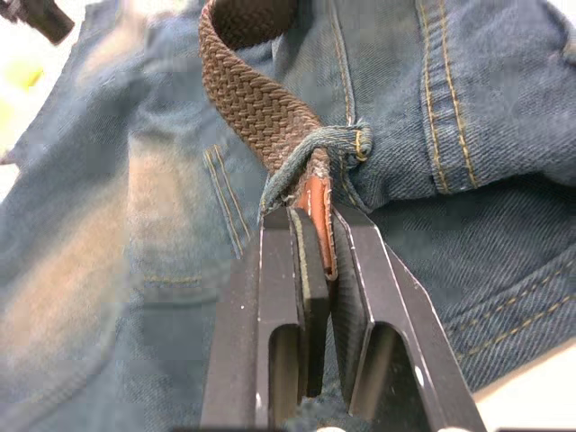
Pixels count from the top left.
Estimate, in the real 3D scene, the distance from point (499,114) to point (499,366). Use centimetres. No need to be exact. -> 6 cm
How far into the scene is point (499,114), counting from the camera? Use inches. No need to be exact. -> 4 in
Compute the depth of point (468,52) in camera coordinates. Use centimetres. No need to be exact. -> 11 cm
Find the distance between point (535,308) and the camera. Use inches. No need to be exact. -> 3 in
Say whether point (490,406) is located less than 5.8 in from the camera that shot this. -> yes
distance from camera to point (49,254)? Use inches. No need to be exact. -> 9 in
